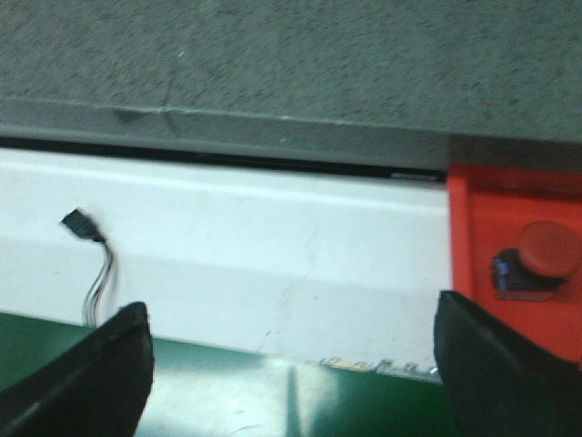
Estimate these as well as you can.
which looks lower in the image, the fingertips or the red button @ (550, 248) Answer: In the image, the fingertips appear lower than the red button @ (550, 248).
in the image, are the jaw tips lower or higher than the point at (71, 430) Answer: In the image, the jaw tips appear higher than the point at (71, 430).
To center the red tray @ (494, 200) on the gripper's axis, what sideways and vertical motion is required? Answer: Go 168 millimetres right and 56 millimetres down.
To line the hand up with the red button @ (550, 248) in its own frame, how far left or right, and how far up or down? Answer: It's 159 millimetres right and 51 millimetres down.
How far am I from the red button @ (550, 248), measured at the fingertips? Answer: About 229 millimetres from the red button @ (550, 248).
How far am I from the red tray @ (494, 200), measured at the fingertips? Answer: About 314 millimetres from the red tray @ (494, 200).
